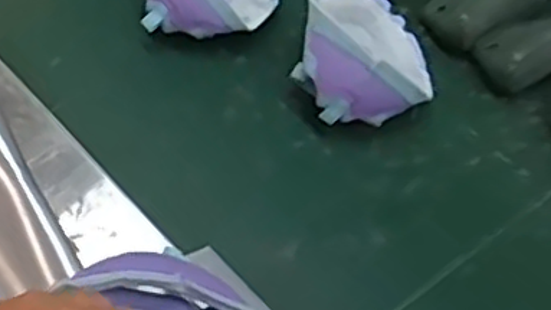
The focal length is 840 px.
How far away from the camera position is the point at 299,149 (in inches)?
27.92

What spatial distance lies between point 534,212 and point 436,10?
212 millimetres

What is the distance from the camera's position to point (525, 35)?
2.524 ft

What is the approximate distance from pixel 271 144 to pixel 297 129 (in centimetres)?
2.8

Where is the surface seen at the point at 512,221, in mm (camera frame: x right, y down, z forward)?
(179, 52, 687)

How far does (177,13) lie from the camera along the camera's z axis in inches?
29.32

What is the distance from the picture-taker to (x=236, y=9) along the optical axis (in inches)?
30.66

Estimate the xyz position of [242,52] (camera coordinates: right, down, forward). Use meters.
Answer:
(-0.031, -0.091, 0.766)

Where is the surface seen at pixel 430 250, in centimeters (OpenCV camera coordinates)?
(11.4, 7.2, 65.9)

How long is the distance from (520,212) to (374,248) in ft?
0.40

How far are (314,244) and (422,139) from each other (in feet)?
0.48

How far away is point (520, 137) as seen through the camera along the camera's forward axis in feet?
2.45

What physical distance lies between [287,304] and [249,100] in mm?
196

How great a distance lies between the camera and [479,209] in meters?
0.69

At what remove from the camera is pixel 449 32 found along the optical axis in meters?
0.79

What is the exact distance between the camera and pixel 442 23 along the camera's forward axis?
796mm

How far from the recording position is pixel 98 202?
620 millimetres

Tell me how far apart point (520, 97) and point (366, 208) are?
193 mm
